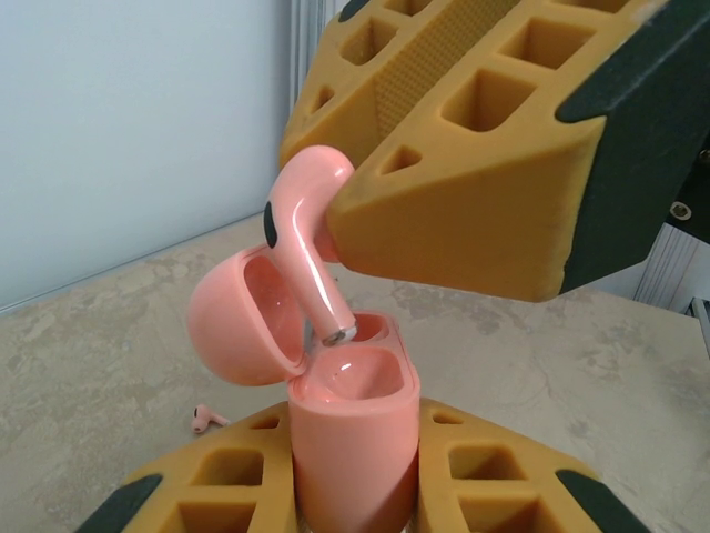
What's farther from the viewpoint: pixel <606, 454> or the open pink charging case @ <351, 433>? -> pixel <606, 454>
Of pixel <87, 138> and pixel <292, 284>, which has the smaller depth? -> pixel <292, 284>
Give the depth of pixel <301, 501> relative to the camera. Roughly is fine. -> 7 cm
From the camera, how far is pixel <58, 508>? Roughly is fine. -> 29 cm
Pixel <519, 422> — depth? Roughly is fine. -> 39 cm
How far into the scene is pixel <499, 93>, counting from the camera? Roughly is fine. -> 6 cm
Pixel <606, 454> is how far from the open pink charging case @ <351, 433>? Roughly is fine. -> 40 cm
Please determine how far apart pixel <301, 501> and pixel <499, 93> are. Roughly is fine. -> 7 cm
